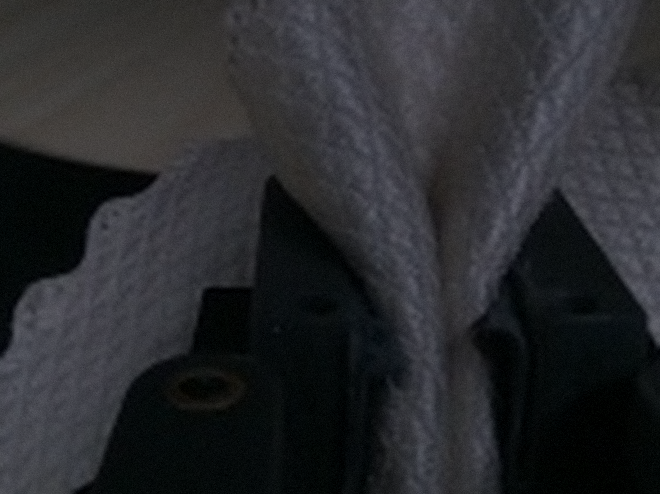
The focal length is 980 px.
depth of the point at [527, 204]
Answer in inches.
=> Roughly 3.5 inches
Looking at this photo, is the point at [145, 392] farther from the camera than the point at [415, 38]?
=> No
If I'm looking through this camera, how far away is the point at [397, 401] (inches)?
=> Roughly 3.2 inches
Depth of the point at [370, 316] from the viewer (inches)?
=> Roughly 3.2 inches
